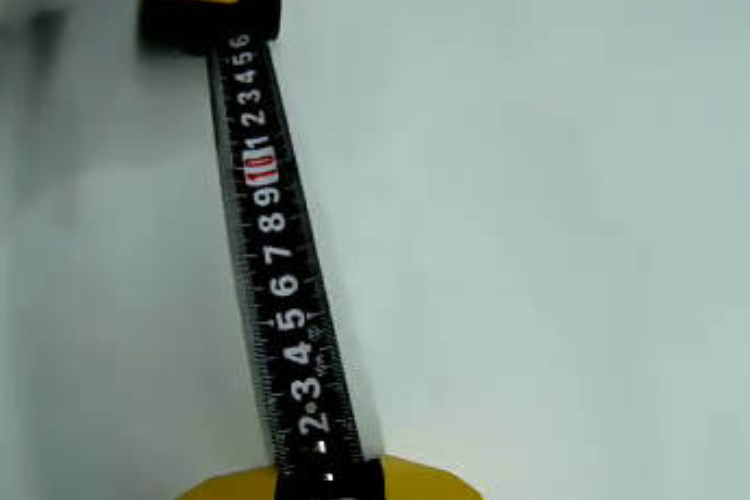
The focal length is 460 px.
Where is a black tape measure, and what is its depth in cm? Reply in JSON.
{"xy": [292, 344], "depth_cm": 11.9}
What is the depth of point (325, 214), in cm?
15.3
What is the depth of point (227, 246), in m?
0.152
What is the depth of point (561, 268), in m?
0.141
